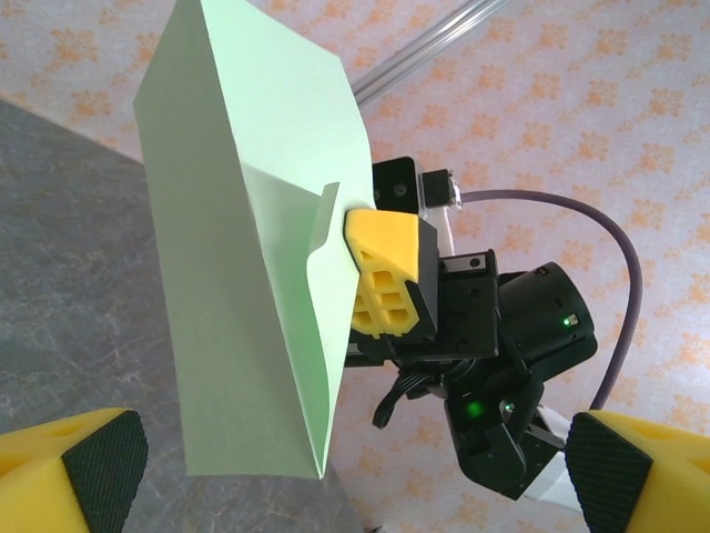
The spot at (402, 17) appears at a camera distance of 76.9 centimeters.
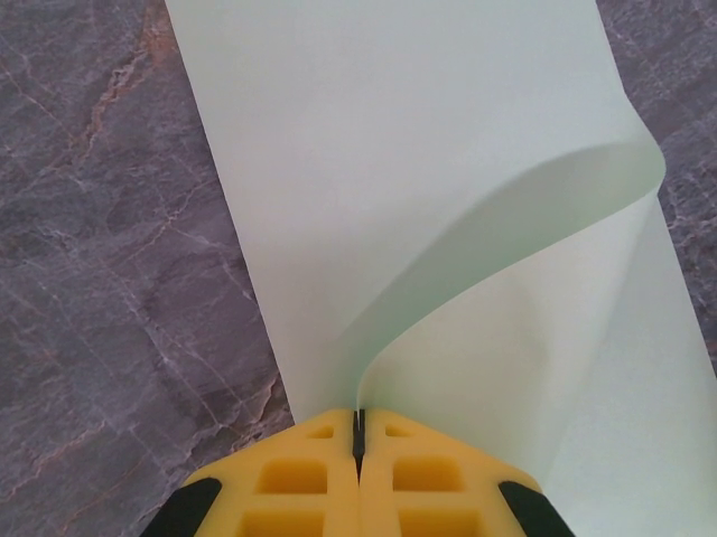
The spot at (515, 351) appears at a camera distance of 9.8 centimeters.
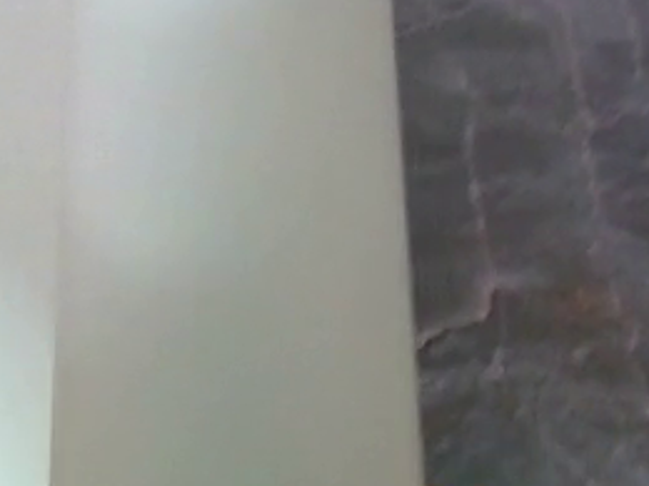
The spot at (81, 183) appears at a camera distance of 6.9 centimeters.
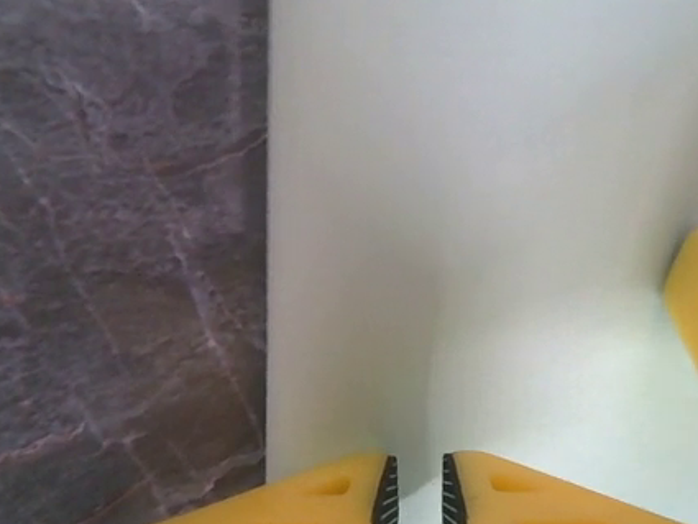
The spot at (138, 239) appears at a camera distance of 8.1 centimeters.
